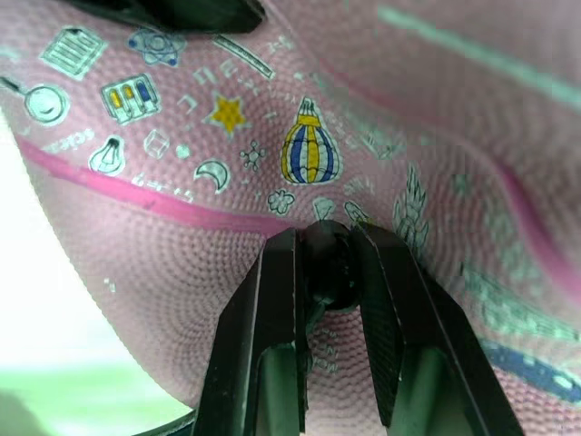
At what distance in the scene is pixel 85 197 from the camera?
71mm

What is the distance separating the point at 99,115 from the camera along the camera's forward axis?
2.70 inches

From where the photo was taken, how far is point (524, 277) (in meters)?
0.06

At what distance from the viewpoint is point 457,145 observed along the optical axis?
0.06 meters

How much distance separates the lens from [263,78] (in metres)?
0.08

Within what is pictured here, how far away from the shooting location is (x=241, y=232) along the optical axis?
88 millimetres

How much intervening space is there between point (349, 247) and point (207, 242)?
0.03m

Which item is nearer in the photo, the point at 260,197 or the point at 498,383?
the point at 498,383

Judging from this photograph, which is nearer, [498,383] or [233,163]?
[498,383]

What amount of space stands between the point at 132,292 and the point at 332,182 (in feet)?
0.19

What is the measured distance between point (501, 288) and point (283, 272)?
0.04 meters

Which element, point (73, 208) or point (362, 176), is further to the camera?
point (362, 176)

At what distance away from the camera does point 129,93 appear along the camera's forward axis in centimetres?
7.0

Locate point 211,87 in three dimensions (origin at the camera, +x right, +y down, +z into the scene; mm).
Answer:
(-17, -28, 76)

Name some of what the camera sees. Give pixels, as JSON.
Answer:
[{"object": "needle fitting", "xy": [329, 265]}]

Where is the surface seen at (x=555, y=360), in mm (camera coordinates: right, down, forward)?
(50, 27, 66)

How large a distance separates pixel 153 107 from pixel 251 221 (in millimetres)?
34

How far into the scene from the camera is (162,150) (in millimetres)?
73
